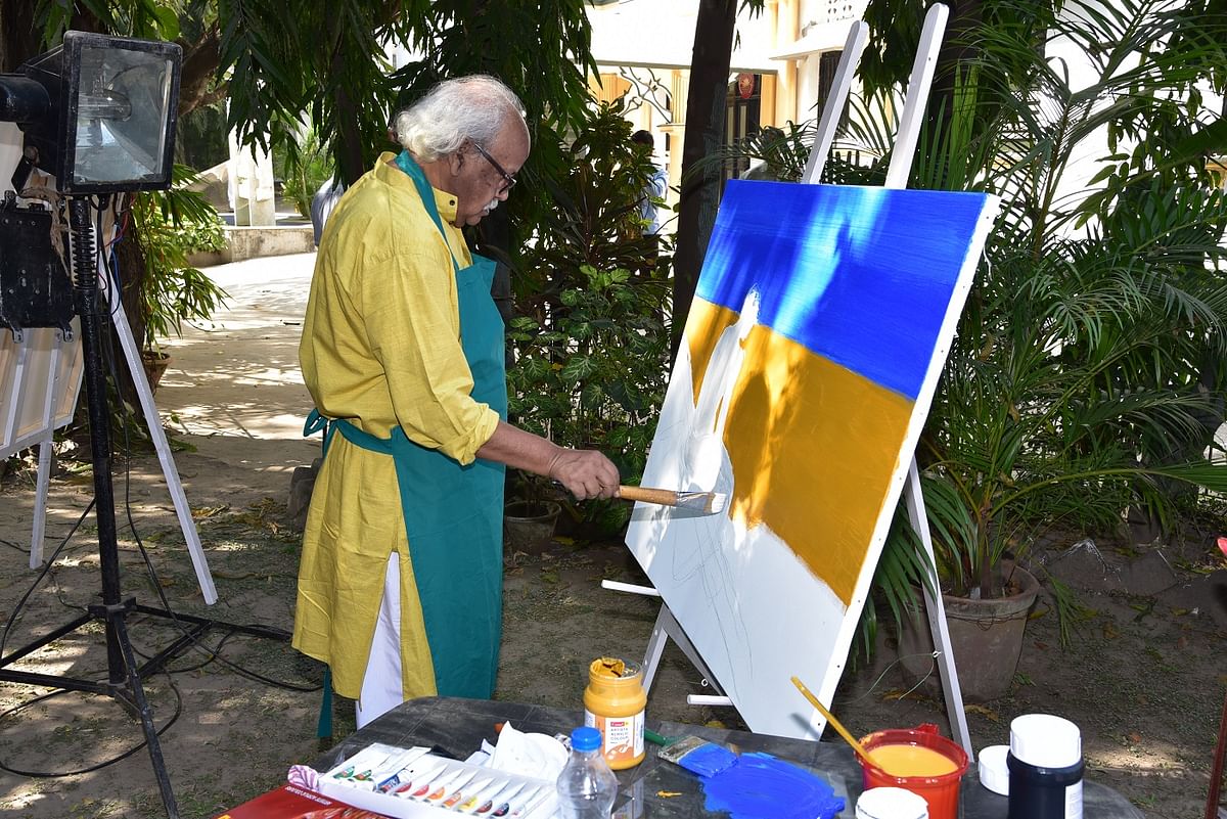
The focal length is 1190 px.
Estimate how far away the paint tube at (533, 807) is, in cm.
143.4
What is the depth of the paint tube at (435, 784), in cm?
148.7
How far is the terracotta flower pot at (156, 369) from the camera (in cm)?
702.7
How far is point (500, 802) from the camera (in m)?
1.437
